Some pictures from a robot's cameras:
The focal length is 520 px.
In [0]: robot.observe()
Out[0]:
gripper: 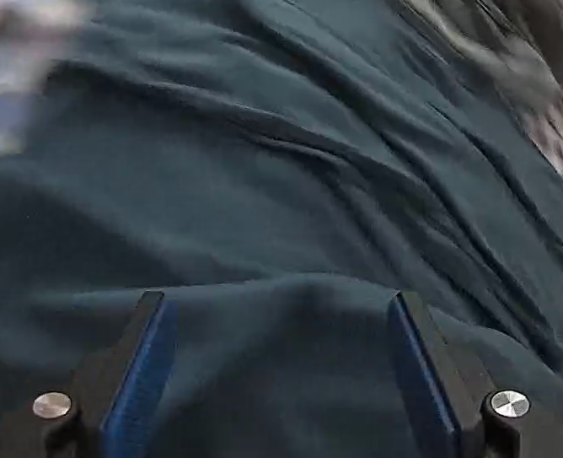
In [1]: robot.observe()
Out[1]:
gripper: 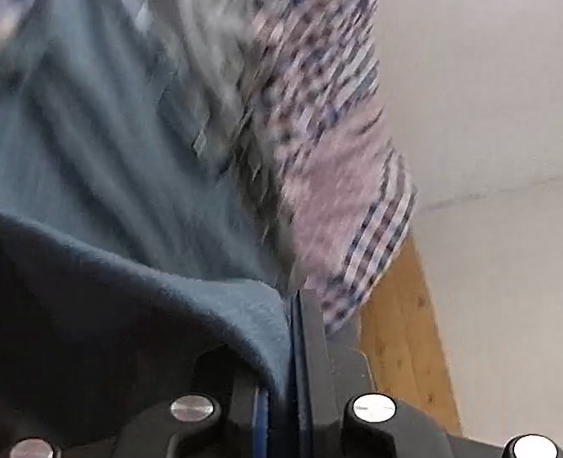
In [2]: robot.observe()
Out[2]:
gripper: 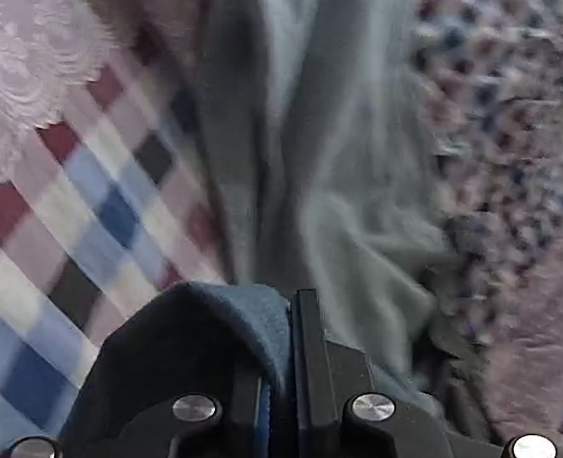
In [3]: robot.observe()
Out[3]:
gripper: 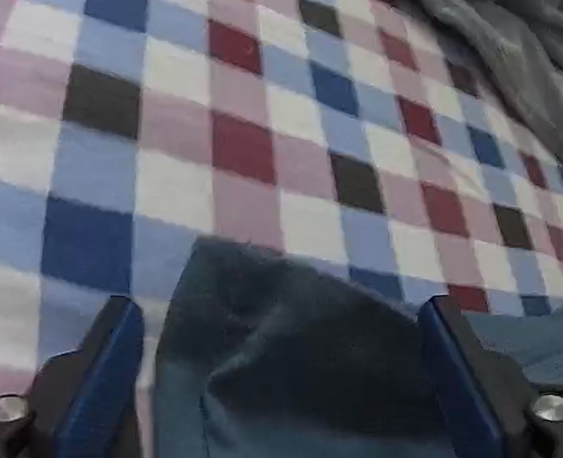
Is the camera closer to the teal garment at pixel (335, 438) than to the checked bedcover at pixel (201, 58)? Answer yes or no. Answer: yes
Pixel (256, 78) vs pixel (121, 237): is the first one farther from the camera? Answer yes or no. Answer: yes
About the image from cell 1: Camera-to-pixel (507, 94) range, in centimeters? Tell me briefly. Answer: About 162.7 cm from the camera.
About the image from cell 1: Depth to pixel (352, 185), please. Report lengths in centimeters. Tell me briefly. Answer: 118.8 cm, roughly.
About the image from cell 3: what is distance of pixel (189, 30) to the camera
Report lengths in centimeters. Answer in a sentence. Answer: Pixel (189, 30) sits about 18.4 cm away.
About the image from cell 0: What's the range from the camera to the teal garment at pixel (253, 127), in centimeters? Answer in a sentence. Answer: The teal garment at pixel (253, 127) sits about 27.2 cm away.
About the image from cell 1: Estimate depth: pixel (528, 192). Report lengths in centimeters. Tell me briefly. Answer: About 189.1 cm from the camera.
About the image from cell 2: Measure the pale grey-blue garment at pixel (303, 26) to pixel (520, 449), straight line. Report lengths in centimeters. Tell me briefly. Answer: Around 31.2 cm, point to point.
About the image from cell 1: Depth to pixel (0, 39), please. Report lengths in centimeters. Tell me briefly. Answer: Depth: 23.4 cm.
